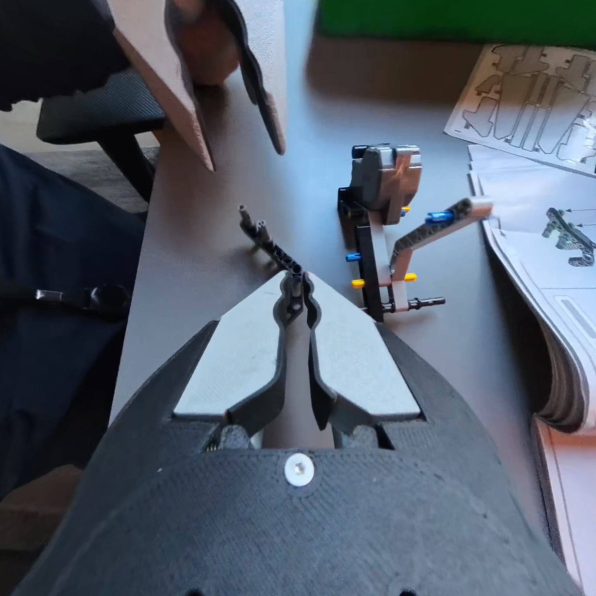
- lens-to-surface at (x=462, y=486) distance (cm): 5.1
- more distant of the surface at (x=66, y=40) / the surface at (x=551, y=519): surface at (x=66, y=40)
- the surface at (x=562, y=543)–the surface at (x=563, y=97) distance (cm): 29.1
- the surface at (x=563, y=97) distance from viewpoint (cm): 19.0
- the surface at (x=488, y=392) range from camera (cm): 14.6
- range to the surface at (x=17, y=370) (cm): 17.8
